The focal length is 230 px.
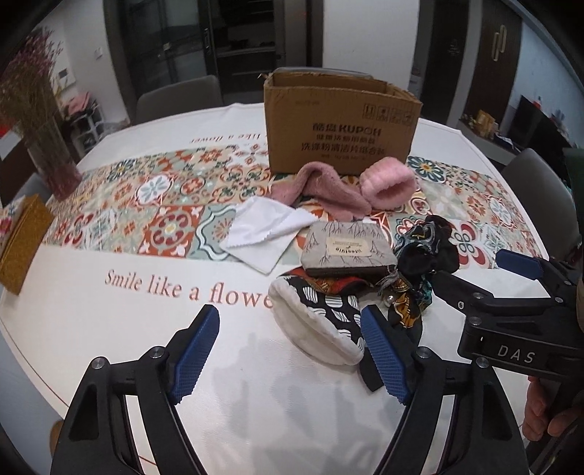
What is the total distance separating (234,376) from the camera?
0.188m

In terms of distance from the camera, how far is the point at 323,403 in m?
0.171

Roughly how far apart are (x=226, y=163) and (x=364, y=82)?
31.2cm

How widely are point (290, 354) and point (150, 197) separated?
0.353 meters

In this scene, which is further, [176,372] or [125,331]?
[125,331]

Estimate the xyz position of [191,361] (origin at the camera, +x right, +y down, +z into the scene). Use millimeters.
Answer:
(-39, 45, 76)

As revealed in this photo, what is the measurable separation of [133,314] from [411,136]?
0.462 metres

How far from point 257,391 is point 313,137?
0.326 m

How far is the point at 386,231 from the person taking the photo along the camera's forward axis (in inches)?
11.29

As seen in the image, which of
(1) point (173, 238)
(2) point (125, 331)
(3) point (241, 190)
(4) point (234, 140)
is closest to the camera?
(2) point (125, 331)

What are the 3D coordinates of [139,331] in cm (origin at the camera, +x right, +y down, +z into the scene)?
(-17.6, 9.8, 20.9)

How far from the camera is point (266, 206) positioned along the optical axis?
29.2 cm

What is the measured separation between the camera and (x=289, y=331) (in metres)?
0.202

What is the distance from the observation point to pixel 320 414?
16.5 cm

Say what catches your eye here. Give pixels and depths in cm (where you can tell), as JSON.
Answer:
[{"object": "yellow box", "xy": [22, 241]}, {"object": "open cardboard box", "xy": [339, 124], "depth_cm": 27.8}, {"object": "grey pouch", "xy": [348, 252], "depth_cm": 22.7}, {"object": "white-rimmed black-and-white mitt", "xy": [317, 322], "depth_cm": 16.9}, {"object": "white cloth", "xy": [266, 230], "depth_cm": 27.5}]

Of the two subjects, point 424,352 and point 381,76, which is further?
point 381,76

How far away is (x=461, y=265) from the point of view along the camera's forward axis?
0.250 metres

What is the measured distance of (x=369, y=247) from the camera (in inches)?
9.27
